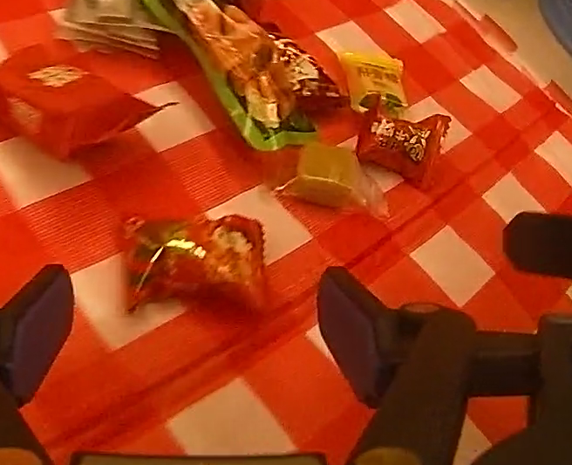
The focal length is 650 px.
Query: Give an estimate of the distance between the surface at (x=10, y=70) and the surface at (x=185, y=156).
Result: Best guess: 2.8in.
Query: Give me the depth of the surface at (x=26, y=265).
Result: About 7.4in from the camera.
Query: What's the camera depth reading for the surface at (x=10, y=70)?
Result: 7.8in or so.
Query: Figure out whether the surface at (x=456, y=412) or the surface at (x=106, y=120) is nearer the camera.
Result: The surface at (x=456, y=412) is in front.
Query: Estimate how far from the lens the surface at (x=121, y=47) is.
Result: Maybe 9.8in.
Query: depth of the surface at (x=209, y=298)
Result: That's 8.1in.
